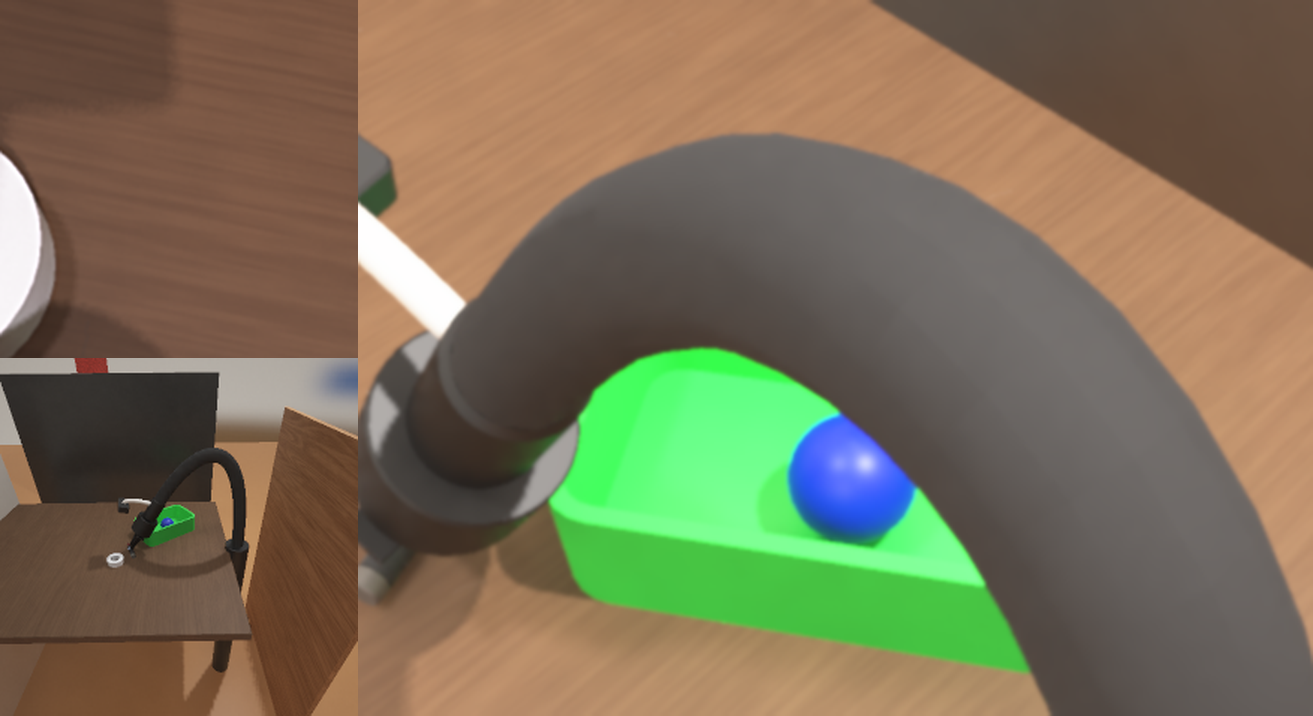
Prompt: How far does the camera sit from point x=144, y=34? Give it in inches. Leave out the unit.
Response: 8.2

Prompt: How far does the camera sit from point x=0, y=337? Give it in inches. Leave out the unit.
Response: 6.3

Prompt: How far does the camera sit from point x=106, y=168? Give it in inches. Leave out the unit.
Response: 7.6

